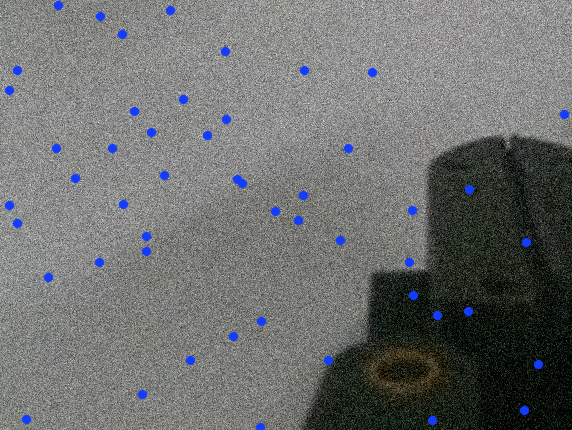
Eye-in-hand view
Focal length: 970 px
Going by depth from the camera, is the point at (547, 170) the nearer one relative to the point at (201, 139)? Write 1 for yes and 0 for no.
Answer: 1
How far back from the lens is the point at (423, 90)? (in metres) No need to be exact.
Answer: 0.13
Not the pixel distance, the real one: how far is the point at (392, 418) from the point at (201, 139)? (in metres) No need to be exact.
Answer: 0.06
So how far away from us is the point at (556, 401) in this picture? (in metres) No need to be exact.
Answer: 0.08
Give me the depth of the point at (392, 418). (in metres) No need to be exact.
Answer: 0.07
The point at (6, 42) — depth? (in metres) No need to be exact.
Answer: 0.13
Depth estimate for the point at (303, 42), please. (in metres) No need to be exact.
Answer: 0.13
